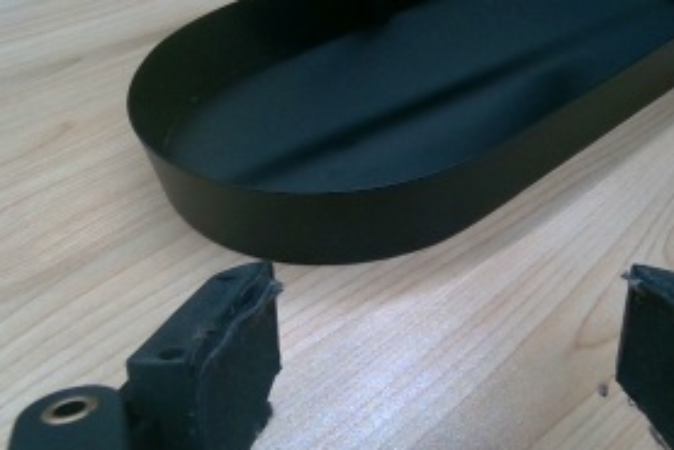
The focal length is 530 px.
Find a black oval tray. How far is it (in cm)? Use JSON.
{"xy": [358, 105], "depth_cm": 23.0}
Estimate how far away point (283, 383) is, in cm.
14.4
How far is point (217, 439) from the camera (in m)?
0.075
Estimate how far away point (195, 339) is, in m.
0.073
